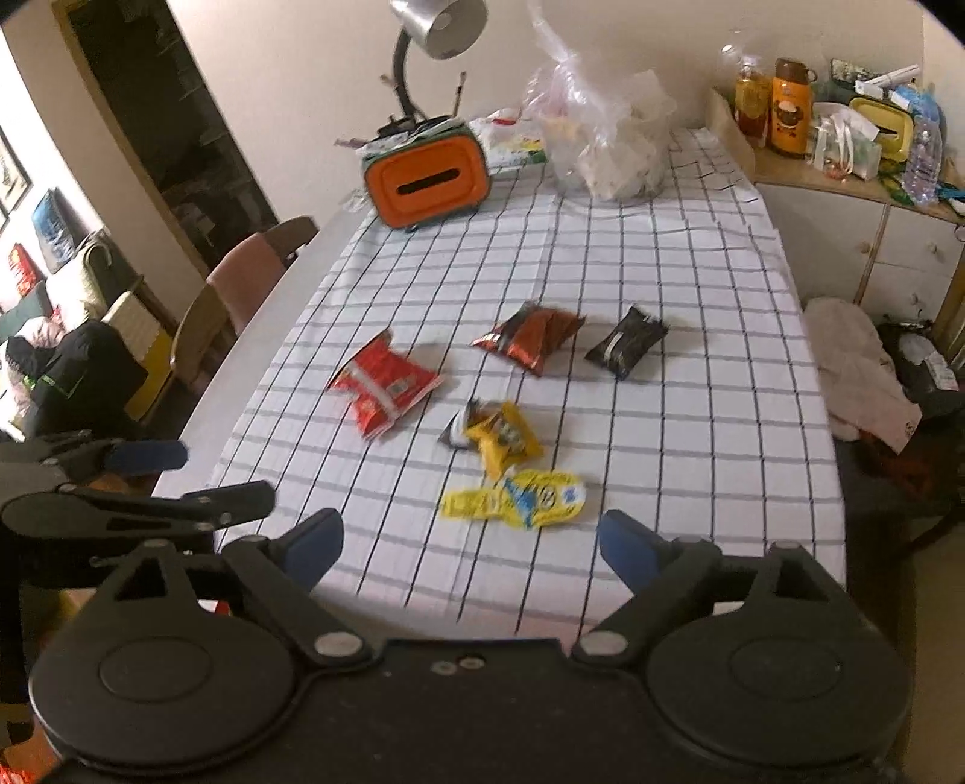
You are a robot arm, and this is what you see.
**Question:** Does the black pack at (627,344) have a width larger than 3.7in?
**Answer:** No.

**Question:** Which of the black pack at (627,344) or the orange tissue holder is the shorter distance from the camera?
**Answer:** The black pack.

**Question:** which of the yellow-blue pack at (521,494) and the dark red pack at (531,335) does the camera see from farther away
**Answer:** The dark red pack.

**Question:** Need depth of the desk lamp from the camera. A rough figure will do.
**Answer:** About 20in.

